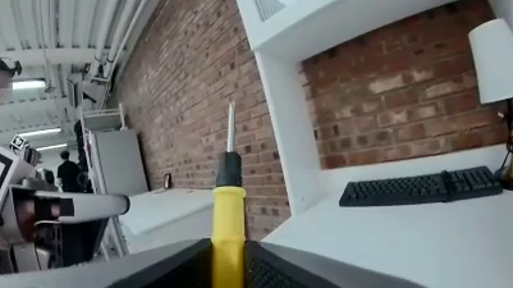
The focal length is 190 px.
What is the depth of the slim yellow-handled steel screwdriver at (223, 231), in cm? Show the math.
True size ≈ 1.8 cm
Opposite edges: (212, 231), (244, 231)
Size in pixels = 244 − 212 = 32 px
Depth = focal length × true size / size in pixels = 190 × 1.8 / 32 = 10.7 cm
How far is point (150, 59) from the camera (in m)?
1.806
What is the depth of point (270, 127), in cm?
92.3
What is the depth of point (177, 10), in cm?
133.0
